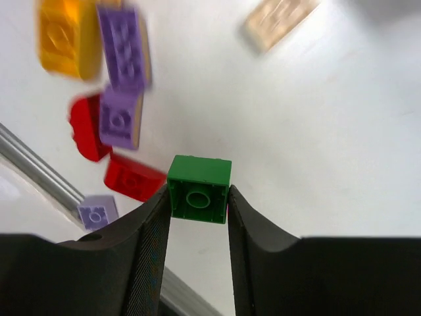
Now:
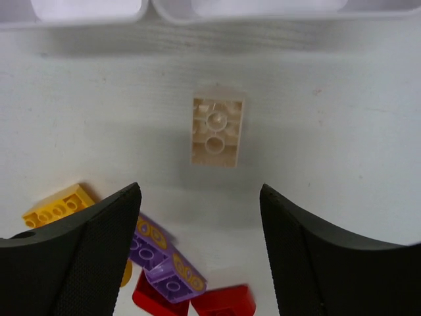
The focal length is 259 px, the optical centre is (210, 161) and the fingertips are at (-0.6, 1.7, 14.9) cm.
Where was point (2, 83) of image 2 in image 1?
out of view
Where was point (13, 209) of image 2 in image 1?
out of view
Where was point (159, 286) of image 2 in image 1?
[106, 112]
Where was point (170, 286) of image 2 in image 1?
[113, 119]
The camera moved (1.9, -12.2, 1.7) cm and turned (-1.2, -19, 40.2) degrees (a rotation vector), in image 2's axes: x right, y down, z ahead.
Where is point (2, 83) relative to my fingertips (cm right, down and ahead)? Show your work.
In image 1: out of view, so can't triangulate
Estimated depth ~ 18.0 cm
Right of the camera ~ -14.7 cm
Down from the camera ~ -5.5 cm
From the fingertips = (right, down, depth) - fingertips = (-14.7, -5.5, 18.0) - (-0.6, 1.7, 14.9) = (-14.1, -7.2, 3.1) cm
Would closing now pinch that exact spot? no
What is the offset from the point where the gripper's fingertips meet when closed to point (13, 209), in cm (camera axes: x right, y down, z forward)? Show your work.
In image 1: out of view, so can't triangulate
Estimated depth ~ 23.8 cm
Right of the camera ~ -18.4 cm
Down from the camera ~ 4.5 cm
From the fingertips = (right, down, depth) - fingertips = (-18.4, 4.5, 23.8) - (-0.6, 1.7, 14.9) = (-17.8, 2.8, 8.9) cm
Would closing now pinch that exact spot? no
